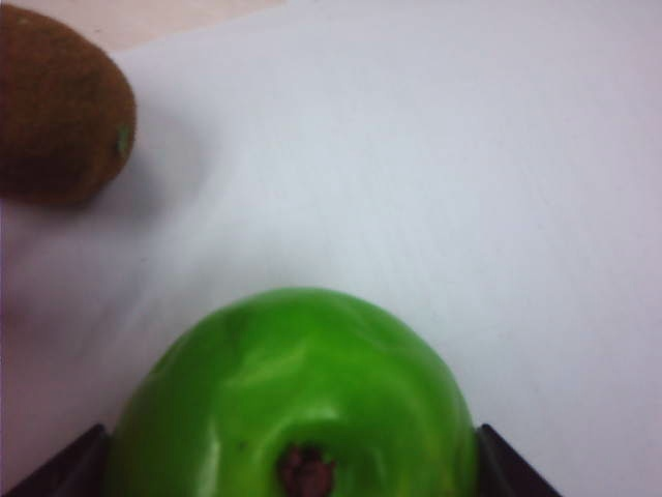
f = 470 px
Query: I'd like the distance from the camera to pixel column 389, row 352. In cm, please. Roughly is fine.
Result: 9 centimetres
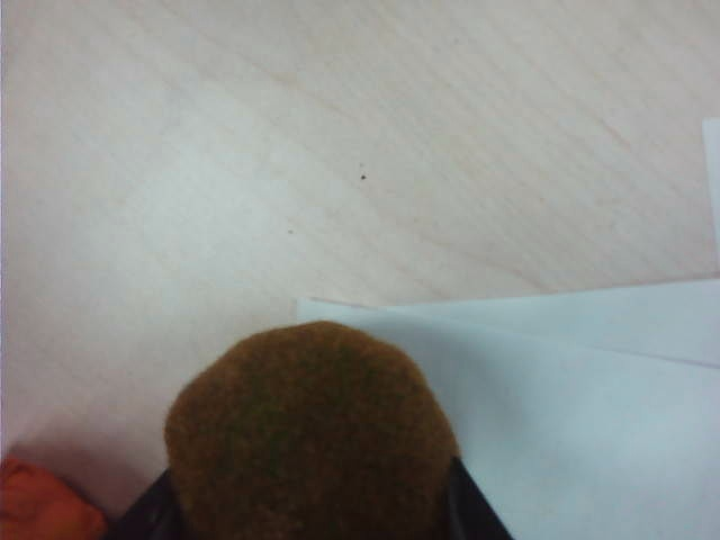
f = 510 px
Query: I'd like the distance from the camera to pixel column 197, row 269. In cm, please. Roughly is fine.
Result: 13 centimetres
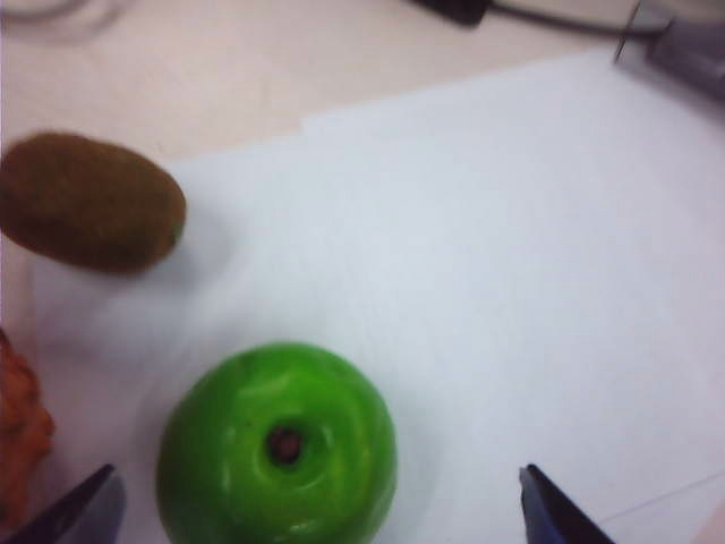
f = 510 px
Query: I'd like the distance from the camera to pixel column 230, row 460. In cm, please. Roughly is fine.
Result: 14 centimetres
